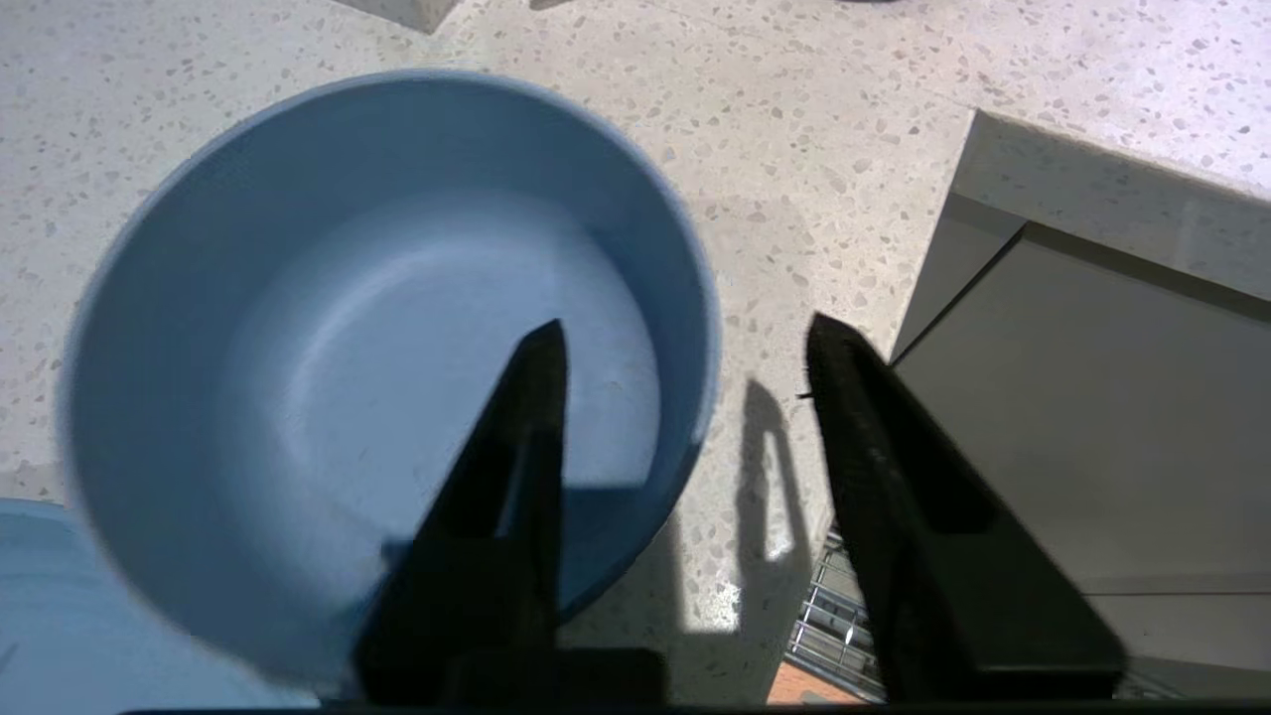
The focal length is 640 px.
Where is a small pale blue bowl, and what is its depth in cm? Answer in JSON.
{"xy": [377, 349], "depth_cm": 17.9}
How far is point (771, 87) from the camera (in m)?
0.217
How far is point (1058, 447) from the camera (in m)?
0.397
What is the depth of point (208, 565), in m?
0.132
